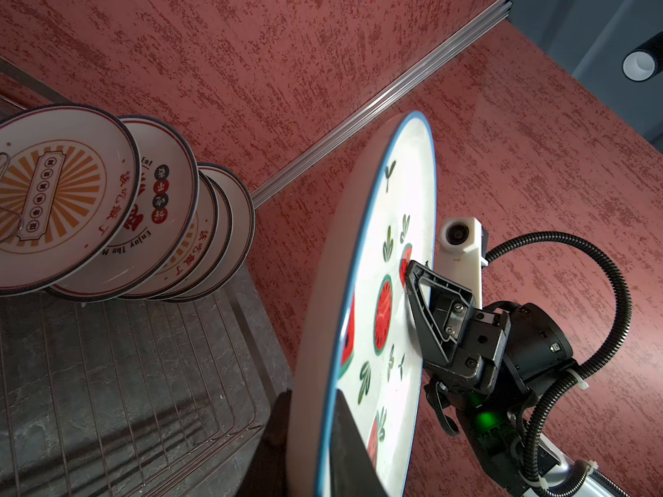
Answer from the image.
Please report the distance between the lens and the spot at pixel (206, 394). Reply in plain English.
Approximately 16.1 inches.
What's the 3D distance the spot at pixel (405, 317) to the spot at pixel (39, 53)? Reply in plain English.
Close to 21.6 inches.
Estimate how far the spot at pixel (109, 160) lies from the spot at pixel (67, 177) in the physical scene. Reply in plain English.
The distance is about 1.6 inches.
Measure the spot at pixel (614, 159) to the spot at pixel (217, 100), straight line. Reply in plain English.
I get 34.2 inches.
Which is closest to the camera between the spot at pixel (217, 100) and the spot at pixel (405, 317)? Reply in plain English.
The spot at pixel (405, 317).
Looking at this photo, what's the depth of the spot at pixel (39, 53)? Reply in plain English.
Maybe 13.5 inches.
How far into the scene is the spot at pixel (614, 159), counting from the camera? Reply in plain English.
About 26.4 inches.
